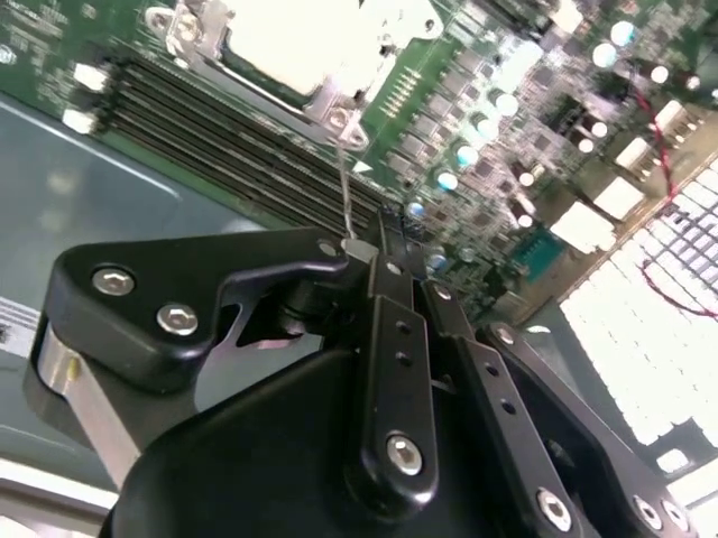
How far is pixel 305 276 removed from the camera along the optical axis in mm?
103

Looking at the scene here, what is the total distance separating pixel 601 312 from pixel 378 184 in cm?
11.3

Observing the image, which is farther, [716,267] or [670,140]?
[670,140]

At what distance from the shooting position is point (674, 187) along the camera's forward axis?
0.586 ft

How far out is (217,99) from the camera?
0.193 metres

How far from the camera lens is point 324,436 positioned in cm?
6.8

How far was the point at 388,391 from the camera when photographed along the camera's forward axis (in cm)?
7.2

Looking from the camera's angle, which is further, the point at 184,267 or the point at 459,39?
the point at 459,39

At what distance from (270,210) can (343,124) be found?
0.187 ft

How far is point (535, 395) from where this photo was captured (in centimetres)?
10.1

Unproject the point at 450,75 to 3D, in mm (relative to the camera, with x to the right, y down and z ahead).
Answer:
(38, -79, 183)

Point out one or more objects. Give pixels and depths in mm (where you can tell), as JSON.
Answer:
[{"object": "cpu", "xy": [288, 46], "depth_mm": 176}, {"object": "thin wire socket lever", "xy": [347, 202]}]

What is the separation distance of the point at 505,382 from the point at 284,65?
15.1 centimetres

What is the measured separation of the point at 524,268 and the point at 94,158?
0.708 ft

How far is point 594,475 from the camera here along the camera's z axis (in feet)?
0.277

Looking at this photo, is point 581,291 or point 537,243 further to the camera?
point 537,243

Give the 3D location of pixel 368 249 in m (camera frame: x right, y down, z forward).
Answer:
(0.003, -0.005, 0.132)

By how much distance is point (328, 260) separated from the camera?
10.7 centimetres
